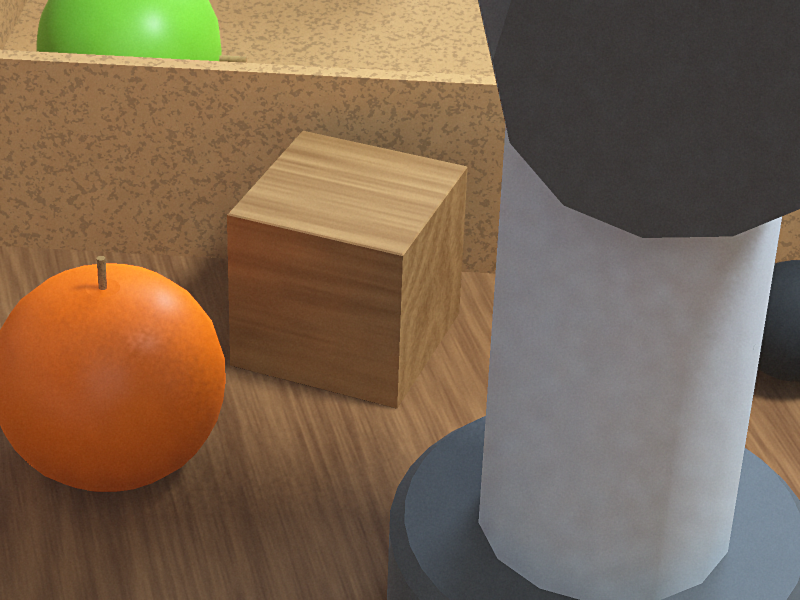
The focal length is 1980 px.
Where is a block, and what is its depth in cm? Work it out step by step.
Pixel: (346, 267)
Edge pixels: (316, 387), (368, 145)
Size in the image = √((368 − 316)² + (387 − 145)²) = 248 px
Physical size ≈ 8.2 cm
Depth = focal length × physical size / size in the image = 1980 × 8.2 / 248 = 65.5 cm
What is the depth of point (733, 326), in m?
0.470
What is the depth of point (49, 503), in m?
0.589
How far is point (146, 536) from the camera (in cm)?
57.8
